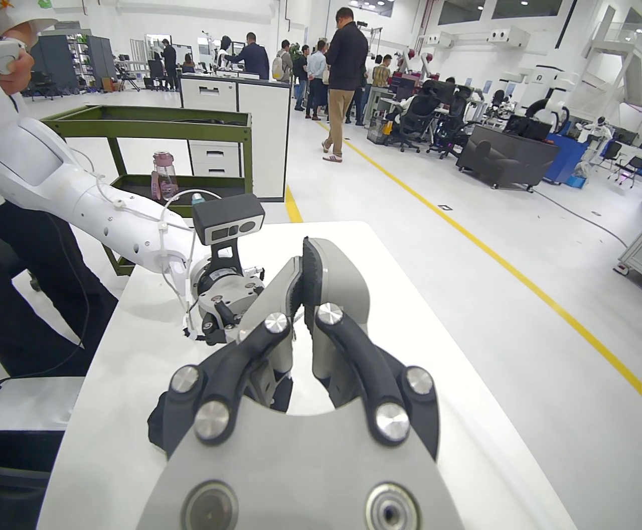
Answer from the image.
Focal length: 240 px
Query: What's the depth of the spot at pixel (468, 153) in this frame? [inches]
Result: 136.8 in from the camera.
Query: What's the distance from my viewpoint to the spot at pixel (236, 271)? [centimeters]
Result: Maybe 31.1 cm.
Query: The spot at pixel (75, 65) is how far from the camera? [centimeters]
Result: 433.3 cm, roughly.
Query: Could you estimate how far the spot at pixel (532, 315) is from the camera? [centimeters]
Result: Close to 136.1 cm.
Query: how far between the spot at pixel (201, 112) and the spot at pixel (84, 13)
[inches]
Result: Roughly 302.1 in in a straight line.
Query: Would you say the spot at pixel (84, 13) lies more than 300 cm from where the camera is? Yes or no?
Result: yes
